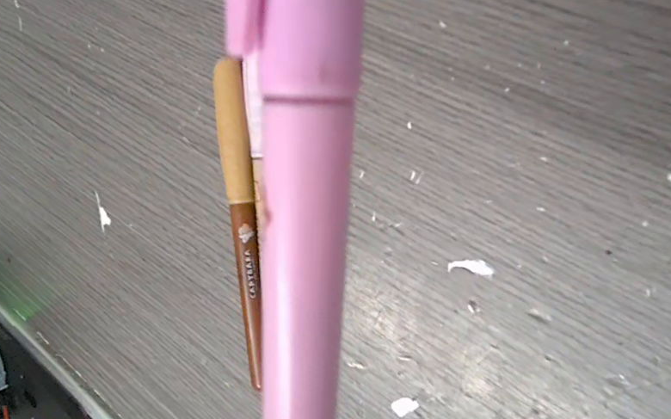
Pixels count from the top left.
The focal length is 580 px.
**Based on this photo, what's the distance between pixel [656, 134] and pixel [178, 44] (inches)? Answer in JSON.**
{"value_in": 7.9}

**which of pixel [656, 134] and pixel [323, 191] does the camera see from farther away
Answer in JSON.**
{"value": "pixel [656, 134]"}

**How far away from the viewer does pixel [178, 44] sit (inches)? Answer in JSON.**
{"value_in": 10.8}

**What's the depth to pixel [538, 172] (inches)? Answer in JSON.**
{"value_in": 7.7}

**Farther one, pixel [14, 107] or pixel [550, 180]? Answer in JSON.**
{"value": "pixel [14, 107]"}

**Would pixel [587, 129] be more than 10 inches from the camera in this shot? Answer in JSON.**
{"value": false}

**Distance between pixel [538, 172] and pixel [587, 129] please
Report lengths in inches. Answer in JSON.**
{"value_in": 0.7}

